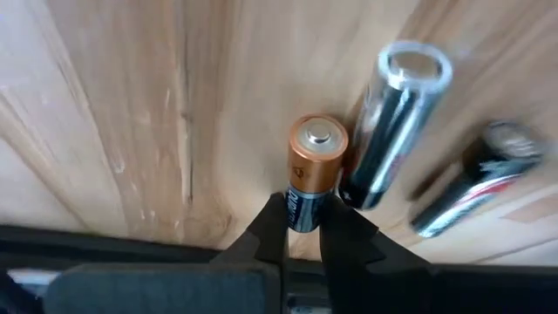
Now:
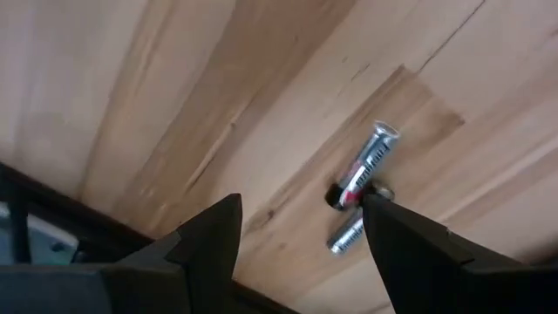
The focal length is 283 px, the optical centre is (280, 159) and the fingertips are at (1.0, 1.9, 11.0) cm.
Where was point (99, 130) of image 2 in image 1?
[38, 176]
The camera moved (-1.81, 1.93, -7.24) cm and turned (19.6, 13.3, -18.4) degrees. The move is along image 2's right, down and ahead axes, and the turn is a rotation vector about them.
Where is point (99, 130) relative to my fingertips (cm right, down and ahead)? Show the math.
In image 1: (38, 176)
Lens distortion: small
Without the rotation = (38, 176) rotated by (-19.6, -13.3, 18.4) degrees = (-127, 177)
Parallax in x = -127 − 99 = -226 px
Pixels from centre = -127 − 280 = -407 px
Depth = (focal length × move right − pixels from centre × move ahead) / parallax = (283 × (-1.81) − (-407) × (-7.24)) / (-226) = (-512.23 − 2946.68) / (-226) = -3458.91 / (-226) = 15.3 cm
Right of the camera = (x − centre x) × depth / focal length = (99 − 280) × 15.3 / 283 = -9.8 cm
Down from the camera = (y − centre y) × depth / focal length = (130 − 159) × 15.3 / 283 = -1.6 cm
From the fingertips = (right, down, depth) − fingertips = (-9.8, -1.6, 15.3) − (1.0, 1.9, 11.0) = (-10.8, -3.5, 4.3) cm
Is that point where the fingertips would close? no
